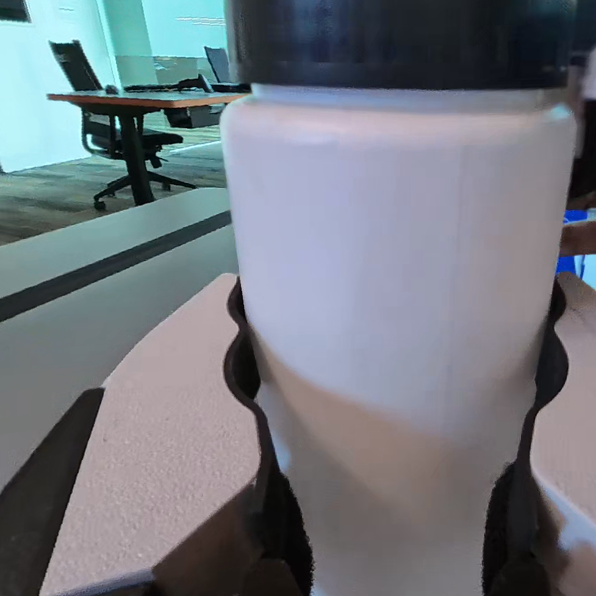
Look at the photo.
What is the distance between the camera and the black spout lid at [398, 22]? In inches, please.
The black spout lid at [398, 22] sits about 2.7 inches away.
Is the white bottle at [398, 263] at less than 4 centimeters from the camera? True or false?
false
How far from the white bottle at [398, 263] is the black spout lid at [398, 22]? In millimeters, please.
Roughly 35 millimeters in a straight line.
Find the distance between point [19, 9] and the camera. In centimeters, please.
Somewhere near 486.3 centimeters.
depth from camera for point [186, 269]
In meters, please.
Maybe 0.558 meters.
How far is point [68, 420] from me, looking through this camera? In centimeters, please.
Point [68, 420] sits about 9.0 centimeters away.
